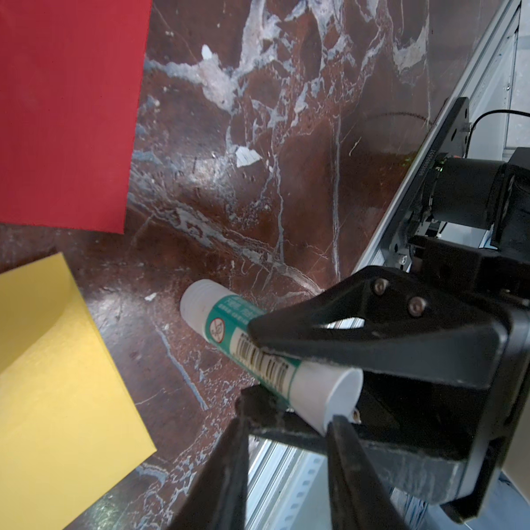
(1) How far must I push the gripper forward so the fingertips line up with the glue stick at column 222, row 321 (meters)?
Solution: 0.038 m
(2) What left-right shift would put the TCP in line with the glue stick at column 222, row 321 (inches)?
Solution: 1.1 in to the left
